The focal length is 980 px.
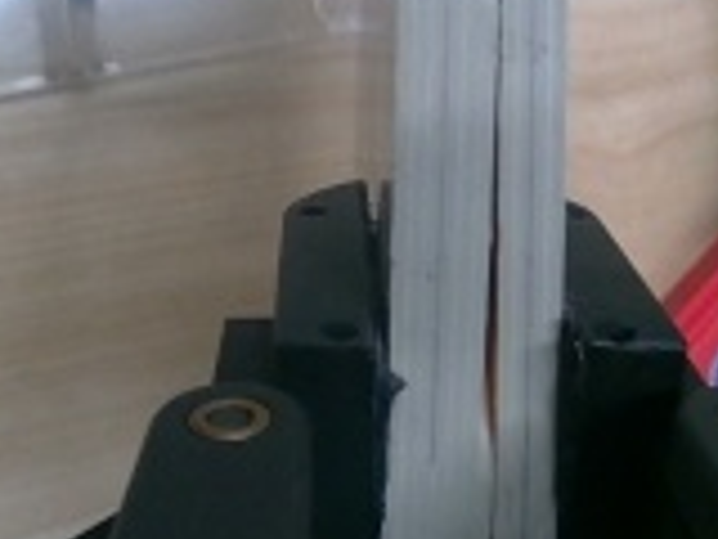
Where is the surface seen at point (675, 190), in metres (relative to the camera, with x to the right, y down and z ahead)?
(0.080, -0.020, 0.248)

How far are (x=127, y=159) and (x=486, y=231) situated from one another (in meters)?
0.14

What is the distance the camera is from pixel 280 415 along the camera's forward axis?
7.7 centimetres

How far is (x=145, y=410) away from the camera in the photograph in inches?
8.65

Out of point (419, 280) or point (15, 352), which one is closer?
point (419, 280)

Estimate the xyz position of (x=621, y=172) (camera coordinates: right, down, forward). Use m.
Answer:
(0.065, -0.024, 0.243)

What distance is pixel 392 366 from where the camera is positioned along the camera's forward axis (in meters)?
0.09

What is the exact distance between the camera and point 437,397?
8.6cm

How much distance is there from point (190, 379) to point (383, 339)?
0.14 meters

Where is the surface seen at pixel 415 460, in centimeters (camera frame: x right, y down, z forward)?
(0.5, 1.7, 8.6)

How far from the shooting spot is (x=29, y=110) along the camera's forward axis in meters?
0.20

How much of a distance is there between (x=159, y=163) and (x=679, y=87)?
0.13 metres

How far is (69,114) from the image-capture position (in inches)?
8.10

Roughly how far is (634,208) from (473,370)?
17.1 centimetres

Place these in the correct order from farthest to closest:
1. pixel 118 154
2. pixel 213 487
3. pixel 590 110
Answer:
pixel 590 110, pixel 118 154, pixel 213 487

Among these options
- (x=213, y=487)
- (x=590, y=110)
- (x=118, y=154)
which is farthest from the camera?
(x=590, y=110)

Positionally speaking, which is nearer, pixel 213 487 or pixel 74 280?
pixel 213 487

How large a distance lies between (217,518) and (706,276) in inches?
8.03

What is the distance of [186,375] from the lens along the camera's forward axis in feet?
0.72

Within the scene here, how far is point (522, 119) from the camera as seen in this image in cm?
8.7

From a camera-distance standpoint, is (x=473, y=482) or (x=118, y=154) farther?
(x=118, y=154)

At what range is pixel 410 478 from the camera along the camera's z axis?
0.09 meters
